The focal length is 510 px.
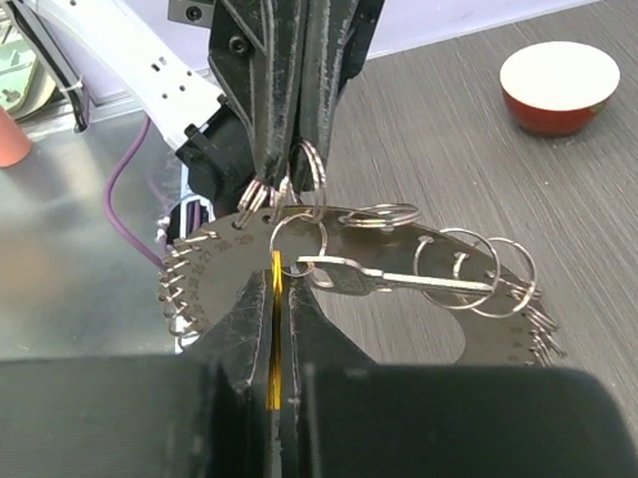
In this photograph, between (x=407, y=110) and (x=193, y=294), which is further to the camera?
(x=407, y=110)

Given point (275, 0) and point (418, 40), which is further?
point (418, 40)

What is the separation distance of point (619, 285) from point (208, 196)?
1.294 ft

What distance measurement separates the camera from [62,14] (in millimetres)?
426

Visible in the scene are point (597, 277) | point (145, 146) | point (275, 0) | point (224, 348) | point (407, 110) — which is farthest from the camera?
point (145, 146)

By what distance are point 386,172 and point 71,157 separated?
46.2cm

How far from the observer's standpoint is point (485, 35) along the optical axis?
706mm

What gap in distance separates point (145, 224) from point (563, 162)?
489 mm

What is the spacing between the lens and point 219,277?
0.16 meters

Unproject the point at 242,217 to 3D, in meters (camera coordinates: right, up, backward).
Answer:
(-0.022, 0.006, -0.146)

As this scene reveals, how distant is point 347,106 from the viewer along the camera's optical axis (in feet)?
2.21

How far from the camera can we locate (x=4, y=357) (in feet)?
1.76

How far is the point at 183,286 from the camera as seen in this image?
17.0 centimetres

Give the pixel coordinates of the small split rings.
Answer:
(471, 259)

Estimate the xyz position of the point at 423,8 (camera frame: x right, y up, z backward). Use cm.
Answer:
(15.2, 33.7, -73.4)

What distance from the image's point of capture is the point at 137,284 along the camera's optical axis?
22.15 inches

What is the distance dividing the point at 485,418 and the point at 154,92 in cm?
47.2

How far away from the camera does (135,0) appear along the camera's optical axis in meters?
0.67
